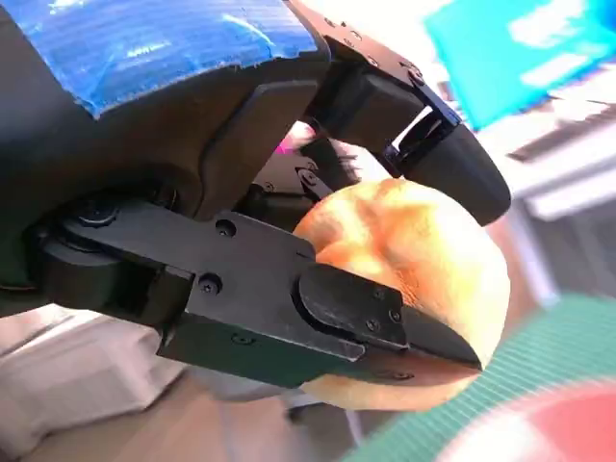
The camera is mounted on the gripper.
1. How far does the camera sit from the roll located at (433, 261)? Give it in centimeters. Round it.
11 cm.
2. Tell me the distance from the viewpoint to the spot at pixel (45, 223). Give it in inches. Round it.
2 in.
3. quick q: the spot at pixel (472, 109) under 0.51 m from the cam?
Nope.
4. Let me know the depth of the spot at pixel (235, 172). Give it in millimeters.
76 mm.
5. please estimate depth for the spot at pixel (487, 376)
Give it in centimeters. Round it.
39 cm.
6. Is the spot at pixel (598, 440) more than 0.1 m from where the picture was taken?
Yep.
